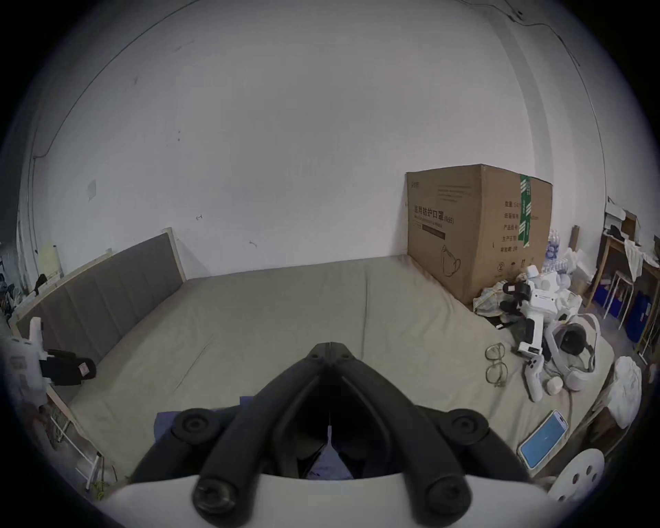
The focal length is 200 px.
The distance between the lens and the spot at 311,166 is 96 centimeters.
The additional distance from the camera to the spot at 366,267, beyond the spot at 431,366, is 62 centimeters.
Relative to the camera, the spot at 212,164 sits at a depth of 90 centimeters.
